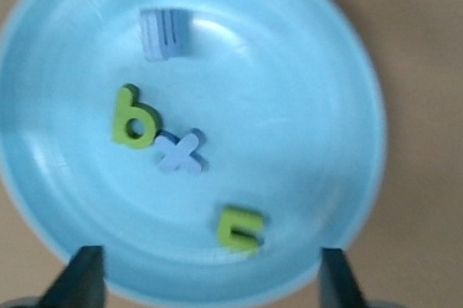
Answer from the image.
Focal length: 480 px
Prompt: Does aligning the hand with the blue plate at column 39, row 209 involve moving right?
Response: No

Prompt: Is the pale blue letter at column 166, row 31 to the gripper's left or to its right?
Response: Pretty sure it's left.

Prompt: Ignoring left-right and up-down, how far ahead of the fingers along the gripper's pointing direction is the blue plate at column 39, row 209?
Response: Close to 97 millimeters.

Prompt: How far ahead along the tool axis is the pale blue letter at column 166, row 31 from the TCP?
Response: Around 79 millimeters to go.

